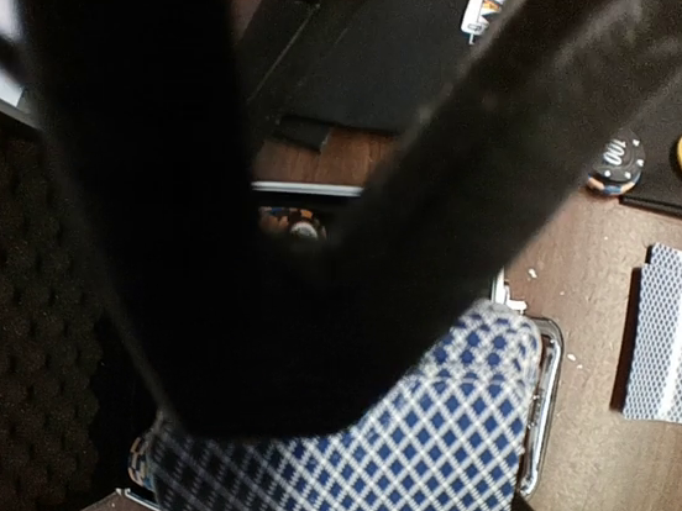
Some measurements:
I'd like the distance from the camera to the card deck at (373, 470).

Maybe 5.5 cm.

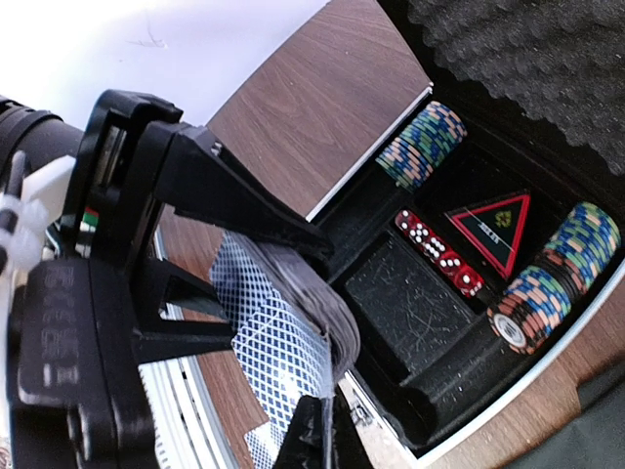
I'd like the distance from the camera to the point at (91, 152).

Maybe 8.1 cm.

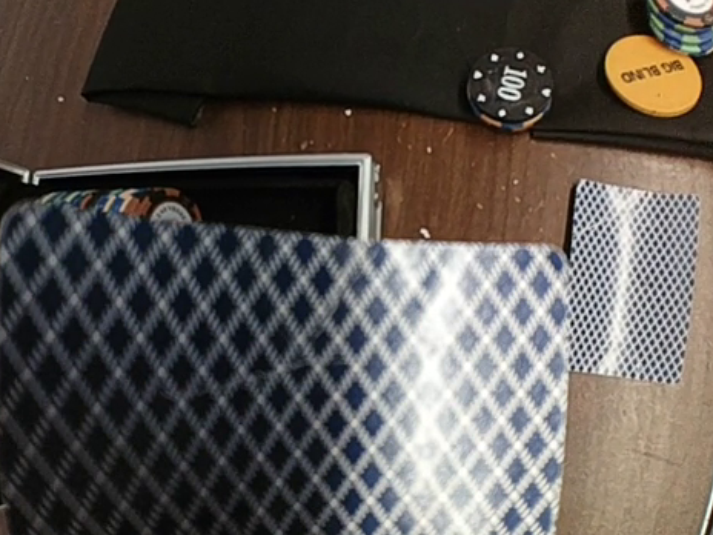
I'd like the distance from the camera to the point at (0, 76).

Maybe 33.1 cm.

